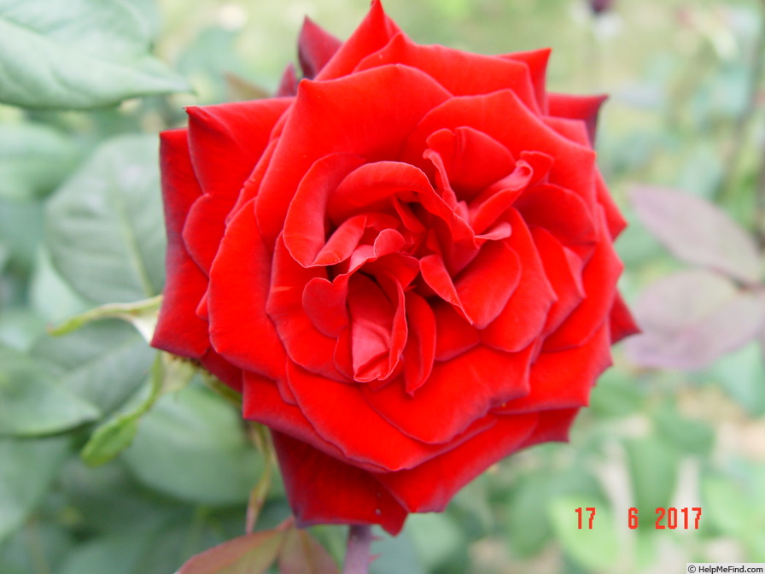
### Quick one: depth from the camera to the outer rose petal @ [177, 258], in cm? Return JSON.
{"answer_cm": 19.1}

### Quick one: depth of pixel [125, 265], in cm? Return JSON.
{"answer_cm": 24.8}

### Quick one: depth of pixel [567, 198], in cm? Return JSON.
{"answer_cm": 19.7}

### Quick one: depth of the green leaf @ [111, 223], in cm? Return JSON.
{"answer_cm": 24.9}

